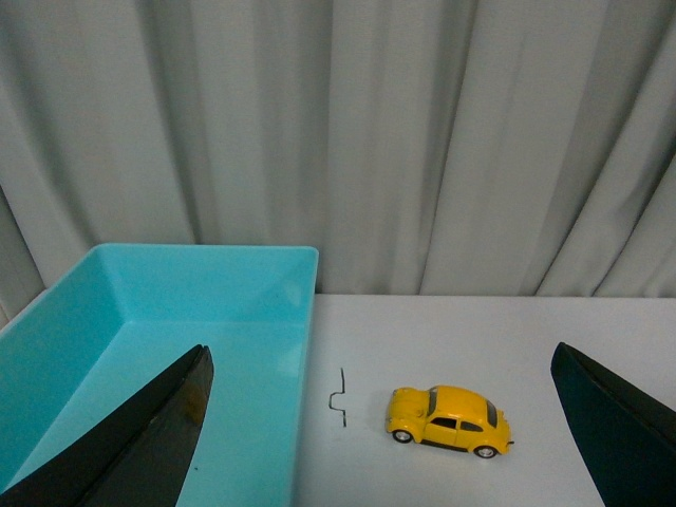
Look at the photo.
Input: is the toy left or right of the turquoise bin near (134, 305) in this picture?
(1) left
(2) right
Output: 2
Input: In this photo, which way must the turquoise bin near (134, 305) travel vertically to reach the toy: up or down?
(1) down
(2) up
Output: 1
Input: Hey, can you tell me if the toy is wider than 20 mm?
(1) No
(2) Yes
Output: 2
